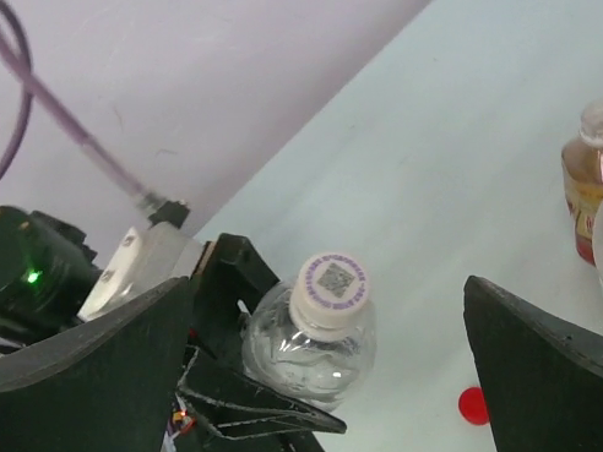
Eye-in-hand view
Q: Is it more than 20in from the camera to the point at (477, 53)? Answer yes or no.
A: yes
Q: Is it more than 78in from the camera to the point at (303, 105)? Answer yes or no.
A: no
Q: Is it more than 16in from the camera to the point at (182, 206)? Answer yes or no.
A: no
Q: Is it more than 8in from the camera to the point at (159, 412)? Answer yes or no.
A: no
